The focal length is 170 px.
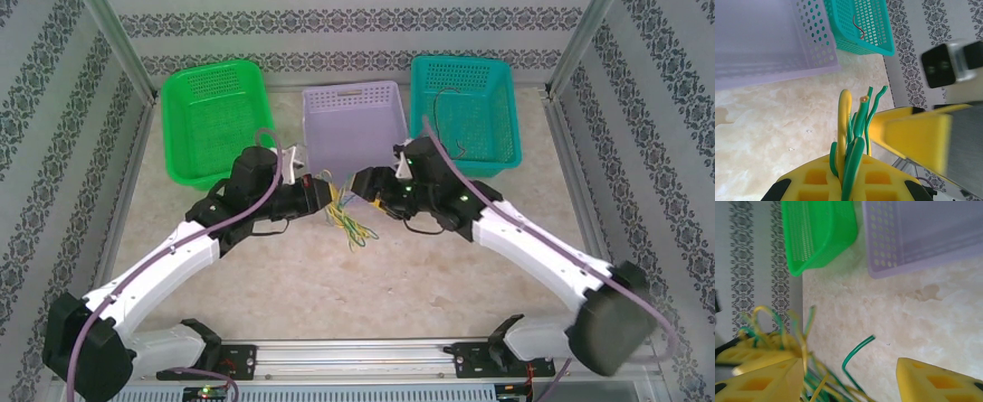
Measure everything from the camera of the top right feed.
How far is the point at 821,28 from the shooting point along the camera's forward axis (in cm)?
32.4

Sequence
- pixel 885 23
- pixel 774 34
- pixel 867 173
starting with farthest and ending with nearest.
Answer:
pixel 885 23 > pixel 774 34 > pixel 867 173

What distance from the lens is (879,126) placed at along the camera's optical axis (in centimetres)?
16.1

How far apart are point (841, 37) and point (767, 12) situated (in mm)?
147

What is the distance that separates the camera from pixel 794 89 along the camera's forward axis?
328mm

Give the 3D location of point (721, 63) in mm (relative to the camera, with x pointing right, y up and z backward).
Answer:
(-183, 57, -239)

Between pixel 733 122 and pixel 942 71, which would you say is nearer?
pixel 942 71

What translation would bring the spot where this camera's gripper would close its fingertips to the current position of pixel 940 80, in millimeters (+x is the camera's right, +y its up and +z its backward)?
(96, 56, -74)

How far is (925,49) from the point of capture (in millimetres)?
649

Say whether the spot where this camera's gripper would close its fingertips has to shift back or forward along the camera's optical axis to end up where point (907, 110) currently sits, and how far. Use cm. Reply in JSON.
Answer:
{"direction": "forward", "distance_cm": 8.3}

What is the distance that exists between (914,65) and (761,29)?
583 millimetres

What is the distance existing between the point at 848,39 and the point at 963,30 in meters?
0.487

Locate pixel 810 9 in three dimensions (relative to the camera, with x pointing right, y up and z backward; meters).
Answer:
(-0.072, 0.185, -0.329)

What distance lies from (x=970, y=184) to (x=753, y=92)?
29.0 cm

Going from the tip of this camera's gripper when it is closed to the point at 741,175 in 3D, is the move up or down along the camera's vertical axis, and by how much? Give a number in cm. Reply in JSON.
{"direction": "down", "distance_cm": 7.2}

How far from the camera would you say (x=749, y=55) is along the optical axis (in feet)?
0.888

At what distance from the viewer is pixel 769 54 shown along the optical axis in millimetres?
298

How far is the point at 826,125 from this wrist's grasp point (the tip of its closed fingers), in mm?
288

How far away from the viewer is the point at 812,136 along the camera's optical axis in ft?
1.123

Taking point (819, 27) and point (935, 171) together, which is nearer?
point (935, 171)

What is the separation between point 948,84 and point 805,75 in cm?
18.9

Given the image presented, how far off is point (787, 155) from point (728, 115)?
0.117 m

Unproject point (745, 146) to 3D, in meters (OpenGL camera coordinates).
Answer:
(-0.152, -0.067, -0.246)

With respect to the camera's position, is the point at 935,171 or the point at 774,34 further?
the point at 774,34

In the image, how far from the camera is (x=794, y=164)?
11.87 inches

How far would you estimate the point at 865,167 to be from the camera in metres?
0.073

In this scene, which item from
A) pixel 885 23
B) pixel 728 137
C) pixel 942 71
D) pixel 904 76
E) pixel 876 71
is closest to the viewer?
pixel 942 71
